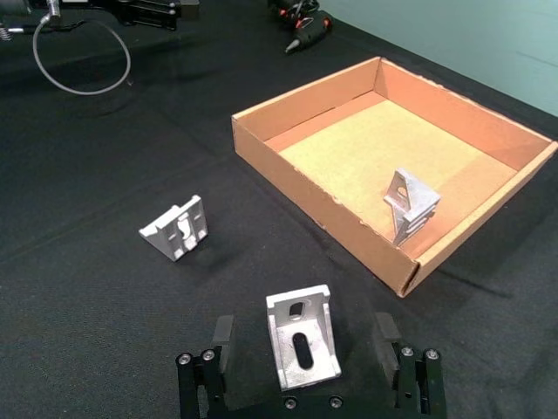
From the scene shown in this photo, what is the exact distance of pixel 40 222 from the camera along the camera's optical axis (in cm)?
27.0

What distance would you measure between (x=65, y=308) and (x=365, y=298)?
0.652 feet

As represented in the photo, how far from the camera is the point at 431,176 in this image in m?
0.314

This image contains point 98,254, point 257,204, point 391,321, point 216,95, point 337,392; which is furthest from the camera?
point 216,95

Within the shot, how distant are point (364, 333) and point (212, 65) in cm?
38.3

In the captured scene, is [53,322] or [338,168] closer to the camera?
[53,322]

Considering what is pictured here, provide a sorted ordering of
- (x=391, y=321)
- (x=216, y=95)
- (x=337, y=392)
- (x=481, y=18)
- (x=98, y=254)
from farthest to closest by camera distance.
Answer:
(x=481, y=18) > (x=216, y=95) > (x=98, y=254) > (x=337, y=392) > (x=391, y=321)

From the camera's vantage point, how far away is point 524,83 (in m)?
0.636

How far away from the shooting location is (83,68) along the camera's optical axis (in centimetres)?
43.1

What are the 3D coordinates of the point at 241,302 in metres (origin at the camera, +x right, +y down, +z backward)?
(-0.025, 0.061, -0.228)

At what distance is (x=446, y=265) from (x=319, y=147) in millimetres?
157

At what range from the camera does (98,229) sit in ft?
0.875

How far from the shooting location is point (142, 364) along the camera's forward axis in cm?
20.1

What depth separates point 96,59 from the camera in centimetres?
44.8

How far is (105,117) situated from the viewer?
0.365 m

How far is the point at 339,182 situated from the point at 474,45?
0.581 meters

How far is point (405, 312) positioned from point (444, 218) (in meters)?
0.096

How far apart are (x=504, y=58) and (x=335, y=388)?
713 mm

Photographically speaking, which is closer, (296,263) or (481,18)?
(296,263)

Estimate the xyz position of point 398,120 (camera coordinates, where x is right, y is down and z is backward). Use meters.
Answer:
(0.131, -0.097, -0.372)

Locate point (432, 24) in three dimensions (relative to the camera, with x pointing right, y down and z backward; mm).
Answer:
(326, -394, -723)

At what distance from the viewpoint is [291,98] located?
1.090 ft

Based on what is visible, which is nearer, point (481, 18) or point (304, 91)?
point (304, 91)
